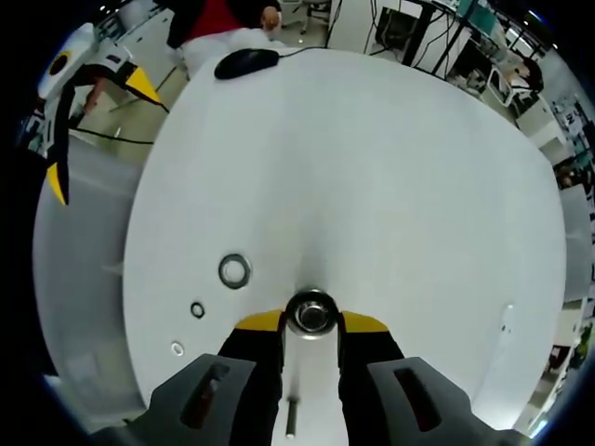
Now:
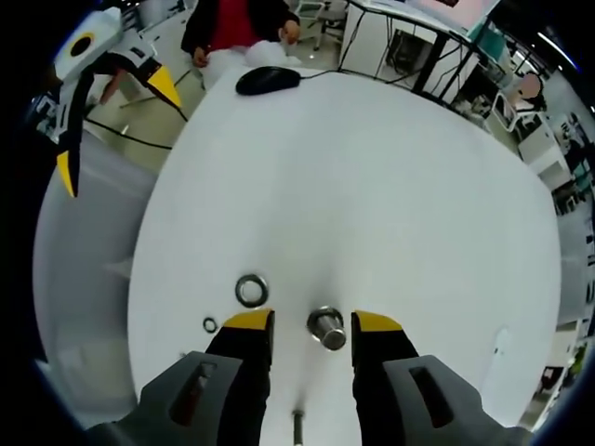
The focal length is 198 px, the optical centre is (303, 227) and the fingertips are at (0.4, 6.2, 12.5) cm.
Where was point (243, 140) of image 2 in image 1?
[224, 123]
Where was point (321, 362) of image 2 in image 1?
[311, 348]
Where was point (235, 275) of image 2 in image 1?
[219, 256]
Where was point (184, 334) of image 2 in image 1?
[176, 323]
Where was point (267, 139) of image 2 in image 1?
[248, 119]
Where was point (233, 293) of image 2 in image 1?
[216, 274]
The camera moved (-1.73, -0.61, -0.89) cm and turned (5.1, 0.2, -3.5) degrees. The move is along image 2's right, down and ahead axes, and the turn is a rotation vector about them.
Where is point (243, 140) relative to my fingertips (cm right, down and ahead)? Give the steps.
Same point in image 1: (224, 123)
Lens distortion: too large to triangulate
Depth ≈ 23.8 cm
Right of the camera ≈ -8.1 cm
Down from the camera ≈ -11.6 cm
Offset = (right, down, depth) - fingertips = (-8.1, -11.6, 23.8) - (0.4, 6.2, 12.5) = (-8.5, -17.8, 11.3) cm
Between the fingers? no
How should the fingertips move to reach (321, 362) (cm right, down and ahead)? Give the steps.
Same point in image 1: (311, 348)
Lens distortion: too large to triangulate
Depth ≈ 16.7 cm
Right of the camera ≈ 1.8 cm
Down from the camera ≈ 13.9 cm
Offset = (right, down, depth) - fingertips = (1.8, 13.9, 16.7) - (0.4, 6.2, 12.5) = (1.4, 7.7, 4.2) cm
Between the fingers? no
